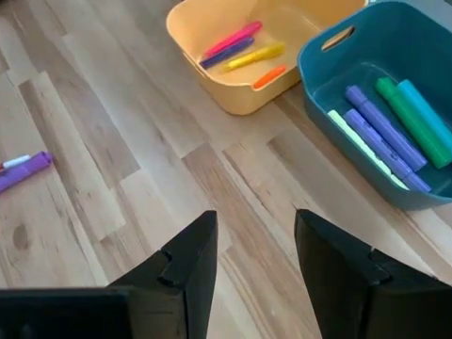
How far do the arm's fingertips sit from the teal bin located at [397, 46]?
Answer: about 13.4 inches
How much left-right adjustment before the fingers are lined up with the purple marker located at [0, 183]?
Answer: left: 11.1 inches
What move in the plane normal to the approach direction makes the tool tip face the yellow bin located at [202, 20] head-on?
Answer: left: 1.8 inches and up: 3.8 inches
how far do the fingers have to go forward to get to the yellow bin located at [202, 20]
Answer: about 12.8 inches
The purple marker located at [0, 183]: still ahead of the fingertips after they advance 6 inches in the direction they face? Return a boolean.
Answer: true
